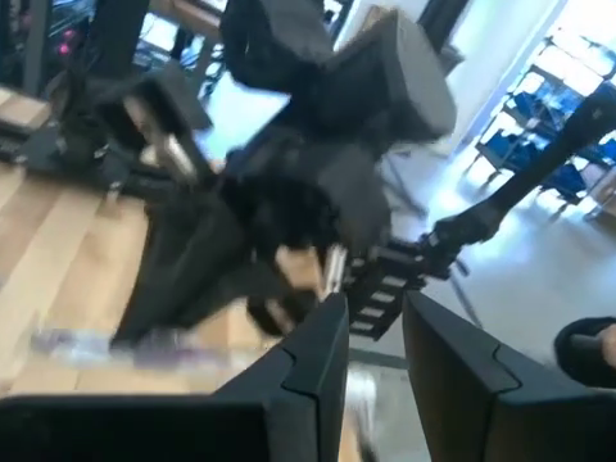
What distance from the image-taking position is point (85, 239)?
509mm

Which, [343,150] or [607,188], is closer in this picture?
[343,150]

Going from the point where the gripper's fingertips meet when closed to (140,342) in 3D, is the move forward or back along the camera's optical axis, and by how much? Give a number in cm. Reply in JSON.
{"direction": "forward", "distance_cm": 8.3}

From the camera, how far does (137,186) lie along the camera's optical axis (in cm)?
59.3

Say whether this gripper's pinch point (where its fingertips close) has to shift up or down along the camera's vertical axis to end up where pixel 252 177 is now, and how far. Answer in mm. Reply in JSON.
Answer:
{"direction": "up", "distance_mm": 49}

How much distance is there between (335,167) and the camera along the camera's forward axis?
0.21m

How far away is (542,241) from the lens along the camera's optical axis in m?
3.88

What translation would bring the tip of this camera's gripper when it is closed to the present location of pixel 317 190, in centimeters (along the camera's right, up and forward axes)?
(-1.4, 4.1, 10.5)

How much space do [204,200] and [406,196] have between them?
10.261ft

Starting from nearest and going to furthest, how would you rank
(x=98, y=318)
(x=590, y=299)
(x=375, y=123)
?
(x=375, y=123) < (x=98, y=318) < (x=590, y=299)

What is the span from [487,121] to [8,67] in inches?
158.41

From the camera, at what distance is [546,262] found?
349.3cm

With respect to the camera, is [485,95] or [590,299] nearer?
[590,299]

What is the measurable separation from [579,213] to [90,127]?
5551mm

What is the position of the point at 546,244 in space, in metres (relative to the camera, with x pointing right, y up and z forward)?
(2.312, -0.130, 3.850)

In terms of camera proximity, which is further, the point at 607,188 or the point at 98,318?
the point at 607,188

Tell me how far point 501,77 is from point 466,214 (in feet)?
13.14

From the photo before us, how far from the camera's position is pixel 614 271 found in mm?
4075

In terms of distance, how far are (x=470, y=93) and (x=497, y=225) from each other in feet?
12.51

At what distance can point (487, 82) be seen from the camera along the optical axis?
4.00 meters

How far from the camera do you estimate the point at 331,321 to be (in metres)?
0.09

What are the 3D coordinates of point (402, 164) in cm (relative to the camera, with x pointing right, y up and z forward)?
(86.4, 60.2, 374.3)

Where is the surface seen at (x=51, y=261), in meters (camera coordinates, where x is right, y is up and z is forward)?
(-0.273, -0.032, 0.465)

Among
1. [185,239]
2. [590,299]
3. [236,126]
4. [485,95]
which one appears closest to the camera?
[185,239]

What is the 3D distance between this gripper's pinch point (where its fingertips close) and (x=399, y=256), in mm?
656

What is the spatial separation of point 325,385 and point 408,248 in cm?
74.3

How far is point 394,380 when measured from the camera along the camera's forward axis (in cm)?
164.4
